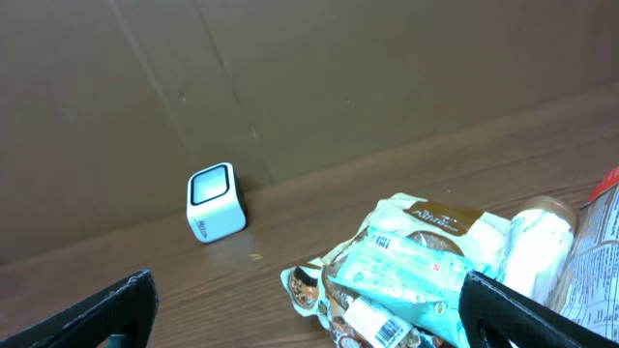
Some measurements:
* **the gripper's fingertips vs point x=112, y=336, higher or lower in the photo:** Higher
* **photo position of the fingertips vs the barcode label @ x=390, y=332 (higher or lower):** Higher
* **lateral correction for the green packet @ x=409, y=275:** Right
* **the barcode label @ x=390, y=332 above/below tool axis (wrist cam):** Down 6.2 inches
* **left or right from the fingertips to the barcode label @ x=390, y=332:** Right
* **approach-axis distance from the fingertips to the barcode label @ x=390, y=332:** 4.3 inches
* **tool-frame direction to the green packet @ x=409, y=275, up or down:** Down
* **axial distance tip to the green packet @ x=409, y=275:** 5.6 inches
